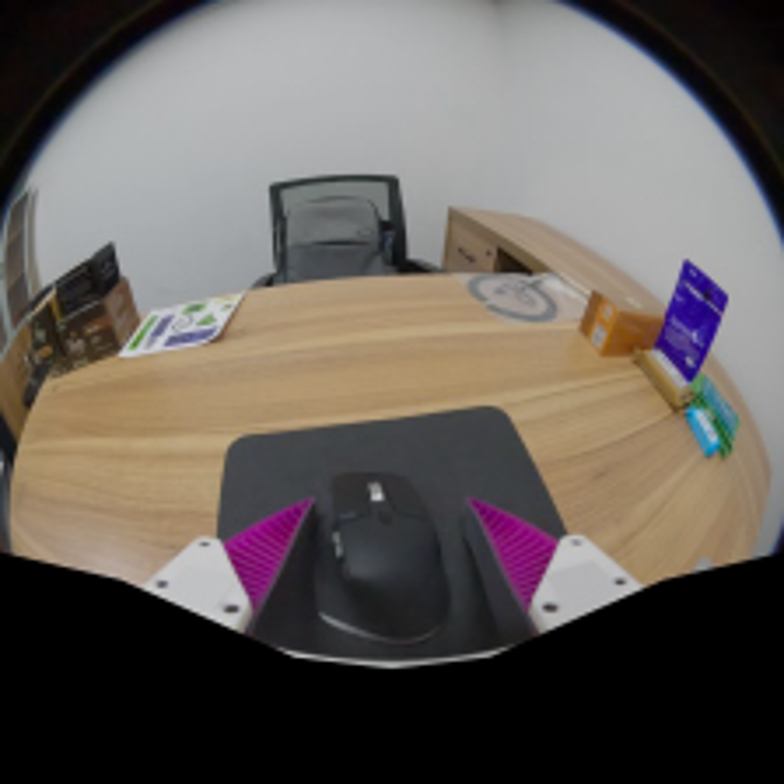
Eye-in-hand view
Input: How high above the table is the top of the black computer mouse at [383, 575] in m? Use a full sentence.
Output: Measured up from the table, the highest point of the black computer mouse at [383, 575] is at 0.049m.
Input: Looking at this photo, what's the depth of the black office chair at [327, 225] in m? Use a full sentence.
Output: Seen from the camera, the black office chair at [327, 225] lies at a depth of 0.746m.
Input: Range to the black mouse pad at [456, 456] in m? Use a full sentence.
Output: Along the camera's viewing axis, the black mouse pad at [456, 456] is 0.239m out.
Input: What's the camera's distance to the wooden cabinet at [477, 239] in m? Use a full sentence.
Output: The camera's distance to the wooden cabinet at [477, 239] comes out to 0.957m.
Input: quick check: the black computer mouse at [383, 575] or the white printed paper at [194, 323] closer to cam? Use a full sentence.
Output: The nearer to the camera, of the black computer mouse at [383, 575] and the white printed paper at [194, 323], is the black computer mouse.
